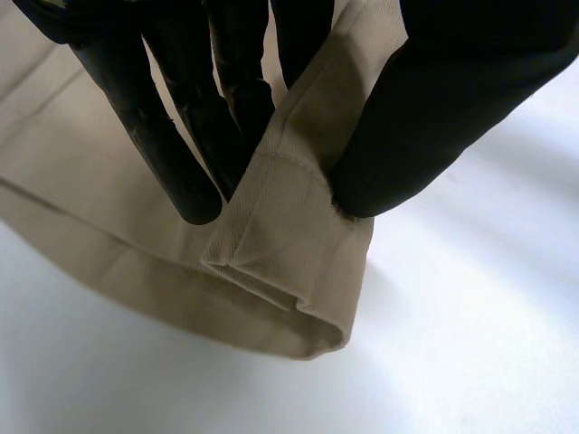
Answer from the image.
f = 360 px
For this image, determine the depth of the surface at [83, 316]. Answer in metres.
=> I'd say 0.257 m.
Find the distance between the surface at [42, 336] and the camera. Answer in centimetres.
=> It's 24.8 cm away.
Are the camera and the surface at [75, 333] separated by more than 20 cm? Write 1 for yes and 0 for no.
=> 1
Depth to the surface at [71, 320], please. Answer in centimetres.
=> It's 25.4 cm away.
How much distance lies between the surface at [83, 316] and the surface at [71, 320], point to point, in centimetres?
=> About 0.9 cm.
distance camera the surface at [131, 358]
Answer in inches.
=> The surface at [131, 358] sits about 9.8 in away.
